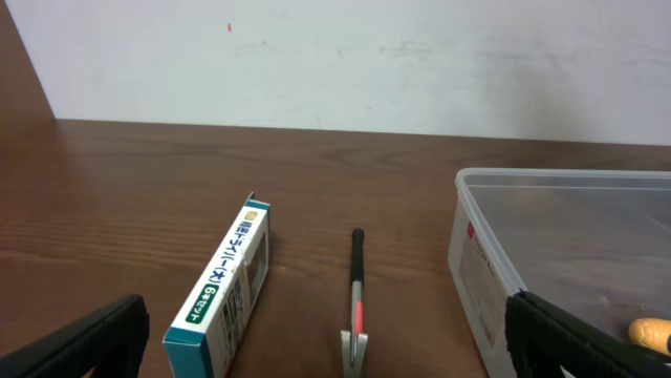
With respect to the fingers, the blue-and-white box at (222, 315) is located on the left.
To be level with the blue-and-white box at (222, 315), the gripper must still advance 0.084 meters.
